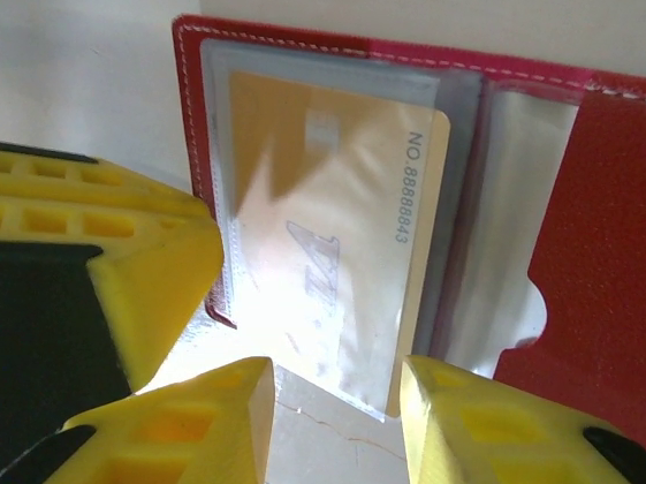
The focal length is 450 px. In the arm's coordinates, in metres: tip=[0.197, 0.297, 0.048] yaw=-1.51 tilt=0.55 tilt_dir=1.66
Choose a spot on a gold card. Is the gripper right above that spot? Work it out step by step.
Gold card: pixel (312, 229)
Going straight down, the gripper lands at: (387, 316)
Error right in the picture ≈ -0.022 m
Error up in the picture ≈ 0.018 m
Picture right, in the arm's axes = (cos(yaw), sin(yaw)) = (cos(-1.51), sin(-1.51)) = (0.061, -0.998)
Picture up, in the arm's axes = (-sin(yaw), cos(yaw)) = (0.998, 0.061)
Move = error right × picture right + error up × picture up = -0.022 × (0.061, -0.998) + 0.018 × (0.998, 0.061) = (0.017, 0.023) m
Goal = tip + move = (0.197, 0.297) + (0.017, 0.023) = (0.214, 0.320) m
Distance to move = √(0.017² + 0.023²) = 0.029 m
Lined up (within 0.02 m)? 0.029 ≥ 0.02, so no
